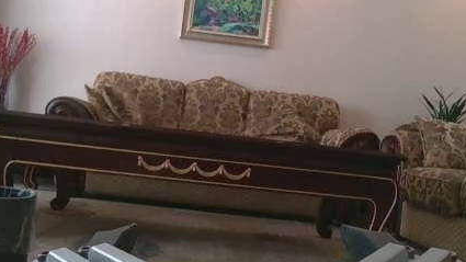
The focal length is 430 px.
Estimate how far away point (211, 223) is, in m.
2.518
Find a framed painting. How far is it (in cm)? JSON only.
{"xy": [228, 10], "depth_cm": 380.9}
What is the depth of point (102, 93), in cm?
300.1
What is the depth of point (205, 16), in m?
3.807
